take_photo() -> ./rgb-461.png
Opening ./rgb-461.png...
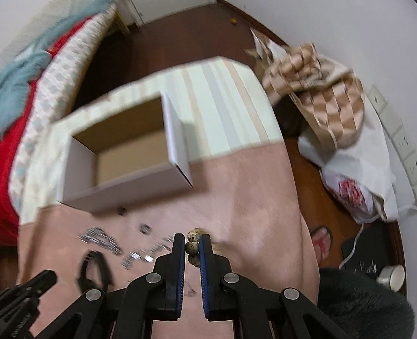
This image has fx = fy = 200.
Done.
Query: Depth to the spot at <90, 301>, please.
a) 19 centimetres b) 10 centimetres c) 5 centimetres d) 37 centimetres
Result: c)
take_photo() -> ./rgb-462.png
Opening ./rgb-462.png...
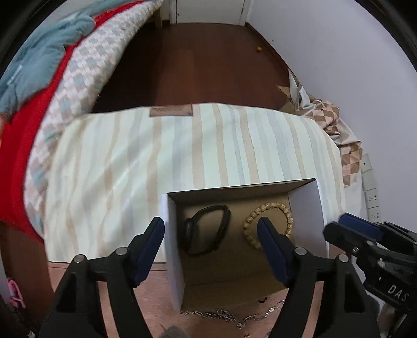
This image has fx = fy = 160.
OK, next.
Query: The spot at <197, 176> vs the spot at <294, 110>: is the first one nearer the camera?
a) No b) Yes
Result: b)
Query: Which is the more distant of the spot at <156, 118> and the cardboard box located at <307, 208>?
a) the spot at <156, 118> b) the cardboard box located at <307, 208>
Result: a)
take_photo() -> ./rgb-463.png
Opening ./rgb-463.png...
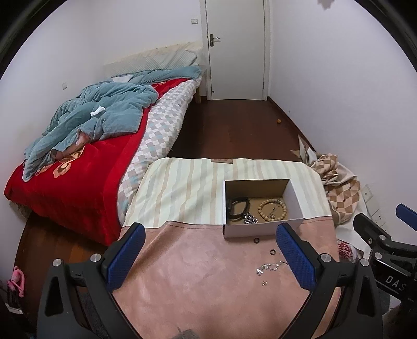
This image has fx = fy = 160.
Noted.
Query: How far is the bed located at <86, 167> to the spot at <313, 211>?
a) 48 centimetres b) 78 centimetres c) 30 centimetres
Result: b)
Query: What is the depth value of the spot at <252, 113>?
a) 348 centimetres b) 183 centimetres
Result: b)
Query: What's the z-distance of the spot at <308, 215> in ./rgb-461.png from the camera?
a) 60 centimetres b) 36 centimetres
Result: a)
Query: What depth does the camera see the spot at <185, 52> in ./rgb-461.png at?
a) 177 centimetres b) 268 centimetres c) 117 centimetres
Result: c)
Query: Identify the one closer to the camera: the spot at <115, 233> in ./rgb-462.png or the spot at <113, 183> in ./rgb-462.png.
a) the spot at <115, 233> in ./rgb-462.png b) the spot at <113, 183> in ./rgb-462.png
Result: a)
